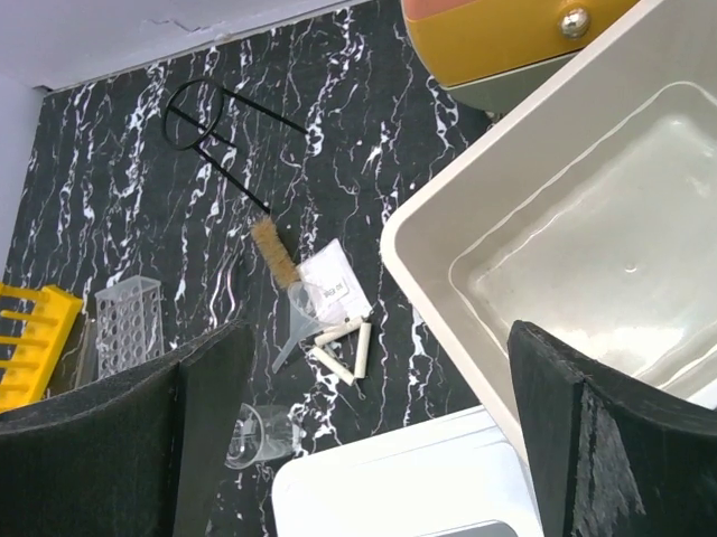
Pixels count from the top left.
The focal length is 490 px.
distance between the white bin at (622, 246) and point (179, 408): 39.7 cm
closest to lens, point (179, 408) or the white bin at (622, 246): point (179, 408)
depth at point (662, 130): 39.6 cm
